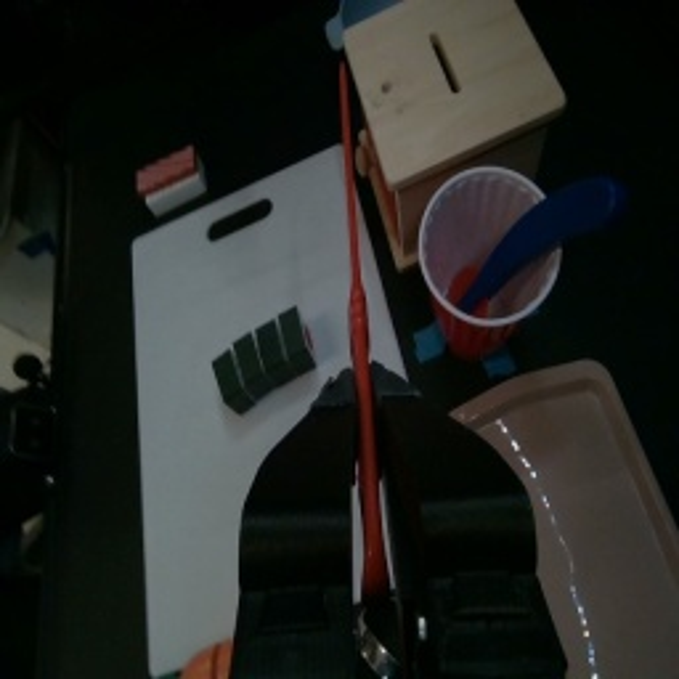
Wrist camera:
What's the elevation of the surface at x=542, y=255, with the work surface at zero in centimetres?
It's 9.6cm up.
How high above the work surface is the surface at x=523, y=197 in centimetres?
Its height is 9.6cm.
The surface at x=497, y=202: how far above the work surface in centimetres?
Its height is 8.6cm.
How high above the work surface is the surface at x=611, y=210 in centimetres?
It's 15.3cm up.
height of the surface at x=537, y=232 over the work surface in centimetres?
Its height is 11.2cm.
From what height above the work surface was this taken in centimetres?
The camera is at 36.9cm.
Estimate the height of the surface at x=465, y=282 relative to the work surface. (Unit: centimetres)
Its height is 3.4cm.
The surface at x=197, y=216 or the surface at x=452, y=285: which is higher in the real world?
It's the surface at x=452, y=285.
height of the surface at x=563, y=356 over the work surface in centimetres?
Its height is 0.0cm.
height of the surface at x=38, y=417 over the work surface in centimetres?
It's 2.4cm up.
